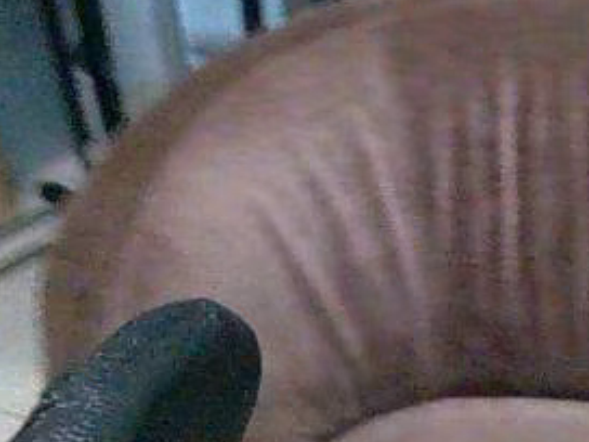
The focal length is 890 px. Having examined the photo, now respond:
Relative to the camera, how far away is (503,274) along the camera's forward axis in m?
0.752

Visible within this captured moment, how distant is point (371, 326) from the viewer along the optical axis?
29.99 inches

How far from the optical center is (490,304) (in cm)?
76.0

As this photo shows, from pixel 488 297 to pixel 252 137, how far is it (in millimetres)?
243

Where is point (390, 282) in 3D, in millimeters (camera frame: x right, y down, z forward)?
(83, 54, 760)

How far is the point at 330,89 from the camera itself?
76.1cm

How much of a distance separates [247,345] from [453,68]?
0.687 meters

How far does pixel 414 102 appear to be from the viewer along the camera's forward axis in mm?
761

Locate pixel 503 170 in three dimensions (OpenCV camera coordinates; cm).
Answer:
(17.8, -4.4, 74.4)

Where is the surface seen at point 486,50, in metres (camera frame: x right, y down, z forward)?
(0.165, -0.147, 0.758)

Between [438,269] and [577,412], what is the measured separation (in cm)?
17.9

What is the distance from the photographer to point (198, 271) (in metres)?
0.685

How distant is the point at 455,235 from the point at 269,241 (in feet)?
0.532

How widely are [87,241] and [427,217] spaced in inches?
10.79

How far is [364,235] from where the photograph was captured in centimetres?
75.0

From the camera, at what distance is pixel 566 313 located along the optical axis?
0.741 meters

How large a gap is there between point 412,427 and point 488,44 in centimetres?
34.2

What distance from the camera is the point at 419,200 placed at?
0.757 meters
